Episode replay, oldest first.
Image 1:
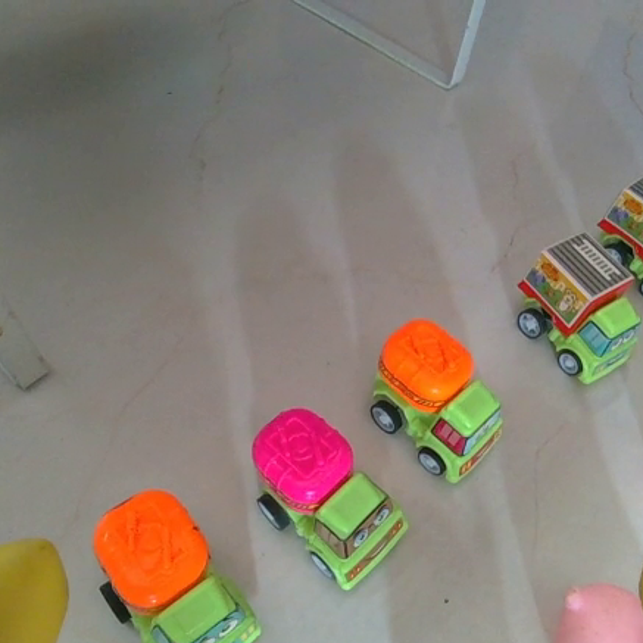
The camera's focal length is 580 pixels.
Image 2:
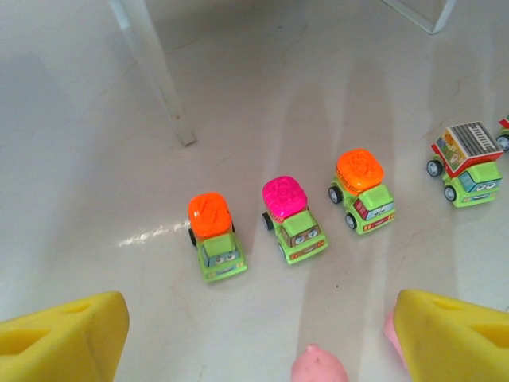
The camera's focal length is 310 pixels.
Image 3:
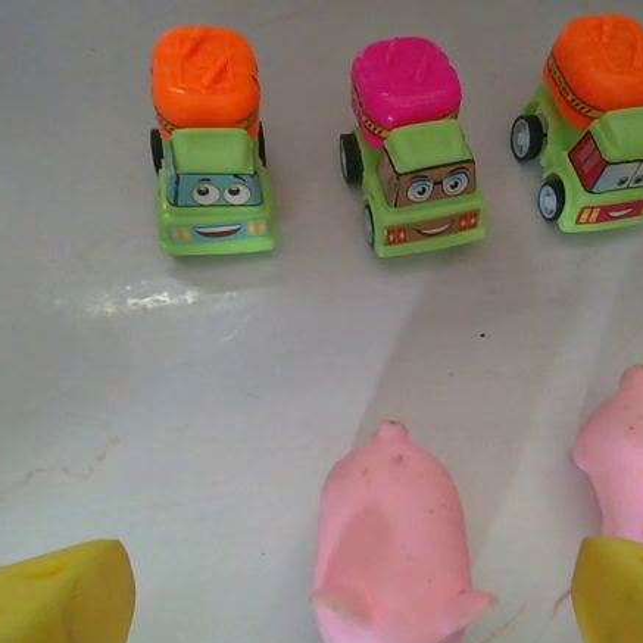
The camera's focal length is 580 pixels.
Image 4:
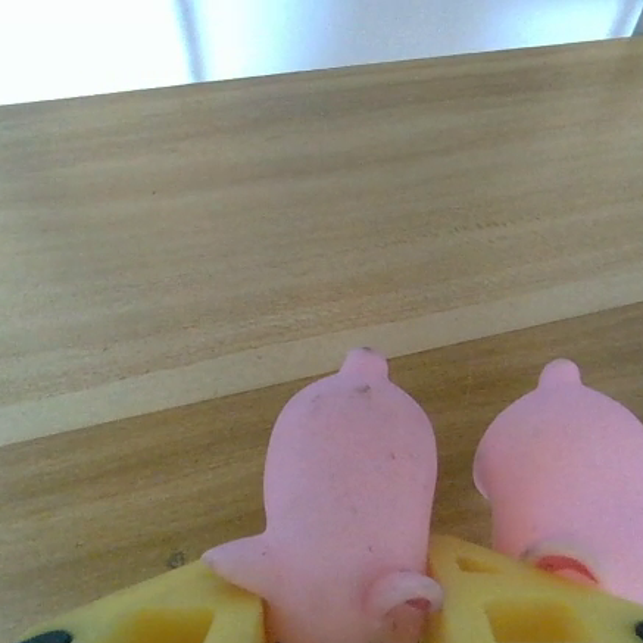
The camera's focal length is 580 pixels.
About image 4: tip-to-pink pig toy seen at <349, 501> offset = left by 0 inches, up by 1 inch, back by 0 inches
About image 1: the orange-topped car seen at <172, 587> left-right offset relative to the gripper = left by 2 inches
